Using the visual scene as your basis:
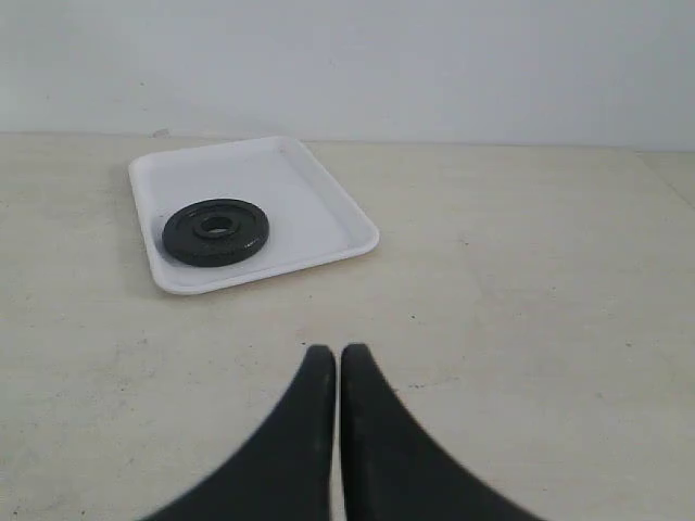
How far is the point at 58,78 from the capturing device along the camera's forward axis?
0.633 meters

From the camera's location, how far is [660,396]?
0.348 metres

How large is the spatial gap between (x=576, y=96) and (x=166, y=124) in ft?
1.630

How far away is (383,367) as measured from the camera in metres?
0.362

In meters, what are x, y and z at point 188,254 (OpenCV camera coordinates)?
(-0.129, 0.014, 0.443)

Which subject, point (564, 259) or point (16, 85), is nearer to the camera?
point (564, 259)

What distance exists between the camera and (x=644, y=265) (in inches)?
18.44

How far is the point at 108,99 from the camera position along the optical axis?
25.50 inches

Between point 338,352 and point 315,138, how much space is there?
58.7 centimetres

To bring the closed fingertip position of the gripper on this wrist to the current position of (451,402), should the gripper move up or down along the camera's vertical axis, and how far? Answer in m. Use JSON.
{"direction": "down", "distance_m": 0.072}

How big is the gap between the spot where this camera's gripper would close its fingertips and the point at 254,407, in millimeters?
231

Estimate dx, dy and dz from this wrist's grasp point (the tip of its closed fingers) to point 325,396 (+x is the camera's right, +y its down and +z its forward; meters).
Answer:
(-0.003, -0.005, -0.029)

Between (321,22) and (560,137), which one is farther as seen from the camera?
(560,137)

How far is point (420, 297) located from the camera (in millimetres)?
423

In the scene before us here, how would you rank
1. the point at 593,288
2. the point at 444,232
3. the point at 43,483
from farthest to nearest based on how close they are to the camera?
the point at 444,232
the point at 593,288
the point at 43,483

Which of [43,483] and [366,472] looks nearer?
[366,472]

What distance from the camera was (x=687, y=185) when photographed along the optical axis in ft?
1.969

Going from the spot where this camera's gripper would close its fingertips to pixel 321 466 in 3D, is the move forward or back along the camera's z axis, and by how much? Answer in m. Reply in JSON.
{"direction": "back", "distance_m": 0.048}

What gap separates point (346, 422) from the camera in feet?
0.333

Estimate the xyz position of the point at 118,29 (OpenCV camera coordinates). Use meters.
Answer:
(-0.250, -0.230, 0.598)

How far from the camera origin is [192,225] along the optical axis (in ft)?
1.556

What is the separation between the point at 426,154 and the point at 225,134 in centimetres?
25.2

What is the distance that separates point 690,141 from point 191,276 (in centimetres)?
62.4

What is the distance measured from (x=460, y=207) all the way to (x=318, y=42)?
9.73 inches

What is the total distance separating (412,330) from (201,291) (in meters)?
0.162

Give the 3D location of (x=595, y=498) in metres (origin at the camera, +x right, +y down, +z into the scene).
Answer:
(0.134, 0.140, 0.289)

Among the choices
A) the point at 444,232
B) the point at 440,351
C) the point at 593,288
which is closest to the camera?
the point at 440,351
